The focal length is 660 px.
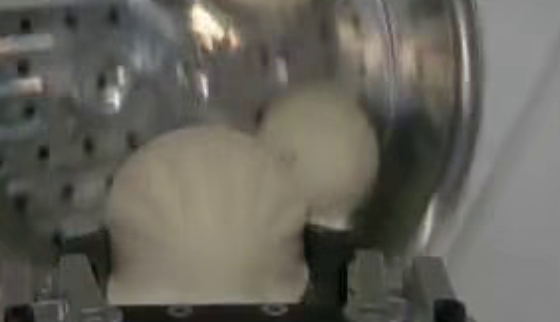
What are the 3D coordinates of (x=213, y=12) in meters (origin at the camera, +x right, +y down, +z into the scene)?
(-0.040, -0.088, 0.381)

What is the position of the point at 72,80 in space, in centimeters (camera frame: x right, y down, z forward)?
(-11.4, -4.4, 34.5)

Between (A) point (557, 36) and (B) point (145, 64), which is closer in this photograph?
(B) point (145, 64)

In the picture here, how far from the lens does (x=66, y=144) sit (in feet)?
1.13

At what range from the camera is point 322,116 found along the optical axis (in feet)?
1.28

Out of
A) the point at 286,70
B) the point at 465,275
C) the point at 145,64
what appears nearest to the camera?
the point at 145,64

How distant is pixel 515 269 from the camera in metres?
0.61

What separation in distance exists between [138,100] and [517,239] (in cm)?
40.5

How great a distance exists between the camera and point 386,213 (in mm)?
394

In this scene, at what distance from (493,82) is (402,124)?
0.30 metres

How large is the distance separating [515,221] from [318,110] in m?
0.33

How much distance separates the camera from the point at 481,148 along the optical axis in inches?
26.44

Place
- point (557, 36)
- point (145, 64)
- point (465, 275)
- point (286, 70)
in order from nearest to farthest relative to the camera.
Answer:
point (145, 64) → point (286, 70) → point (465, 275) → point (557, 36)

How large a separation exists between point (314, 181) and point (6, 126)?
17.3cm

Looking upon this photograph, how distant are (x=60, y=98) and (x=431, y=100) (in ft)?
0.71

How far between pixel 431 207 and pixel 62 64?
217 mm

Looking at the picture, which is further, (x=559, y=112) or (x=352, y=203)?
(x=559, y=112)

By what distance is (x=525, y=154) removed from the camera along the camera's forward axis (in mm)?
677

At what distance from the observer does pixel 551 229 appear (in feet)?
1.99

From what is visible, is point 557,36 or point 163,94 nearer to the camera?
point 163,94

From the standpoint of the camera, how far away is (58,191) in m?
0.35

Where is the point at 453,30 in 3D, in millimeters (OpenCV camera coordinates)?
(98, -75, 387)

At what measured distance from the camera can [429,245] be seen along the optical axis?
37.0cm
